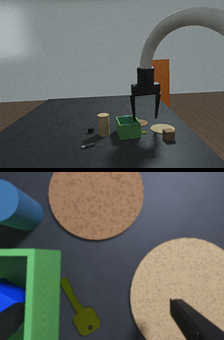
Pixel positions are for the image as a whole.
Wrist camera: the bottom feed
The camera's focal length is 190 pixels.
1. How much distance separates the camera from the coaster near (189, 281) in millimetres?
167 millimetres
2. Compute the x-y correction (gripper frame, no approach) needed to point the gripper at the coaster near (189, 281). Give it in millimetres.
right: 75 millimetres / up: 3 millimetres
3. Would you say the cylinder near (7, 205) is left or right of the gripper?
left
